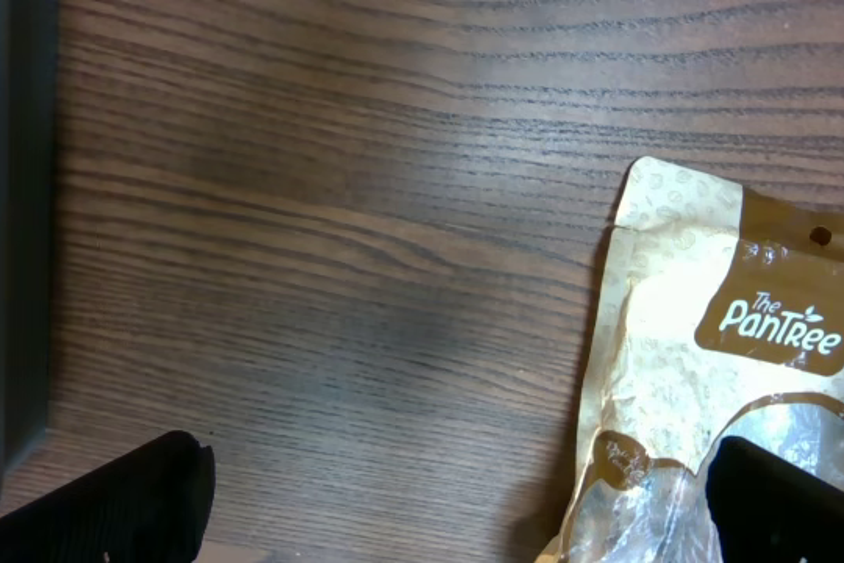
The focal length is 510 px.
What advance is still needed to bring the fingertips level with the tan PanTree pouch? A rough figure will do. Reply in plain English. 96mm along the approach axis.
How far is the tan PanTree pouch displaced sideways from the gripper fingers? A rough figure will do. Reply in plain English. Probably 127mm right.
